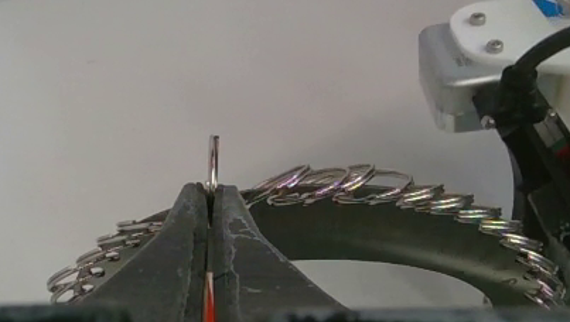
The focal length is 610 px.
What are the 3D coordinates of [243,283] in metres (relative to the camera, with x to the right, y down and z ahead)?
(-0.006, 0.017, 0.087)

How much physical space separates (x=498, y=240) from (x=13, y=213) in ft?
1.125

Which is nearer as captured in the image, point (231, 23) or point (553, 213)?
point (553, 213)

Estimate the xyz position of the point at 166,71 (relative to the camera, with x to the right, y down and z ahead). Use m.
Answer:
(-0.107, -0.080, 0.533)

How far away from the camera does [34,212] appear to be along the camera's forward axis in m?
0.410

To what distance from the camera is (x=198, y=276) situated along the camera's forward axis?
0.091 meters

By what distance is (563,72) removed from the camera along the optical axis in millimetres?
203

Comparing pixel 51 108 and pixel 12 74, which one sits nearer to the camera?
pixel 51 108

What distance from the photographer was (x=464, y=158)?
0.451 m

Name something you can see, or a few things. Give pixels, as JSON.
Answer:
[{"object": "keyring", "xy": [379, 188]}]

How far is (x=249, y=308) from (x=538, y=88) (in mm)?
163

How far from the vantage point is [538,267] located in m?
0.173

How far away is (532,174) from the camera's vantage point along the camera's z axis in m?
0.255

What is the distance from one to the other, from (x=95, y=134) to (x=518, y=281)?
0.368m

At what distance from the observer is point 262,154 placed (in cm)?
45.4

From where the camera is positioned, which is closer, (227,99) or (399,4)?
(227,99)

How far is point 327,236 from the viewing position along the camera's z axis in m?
0.167
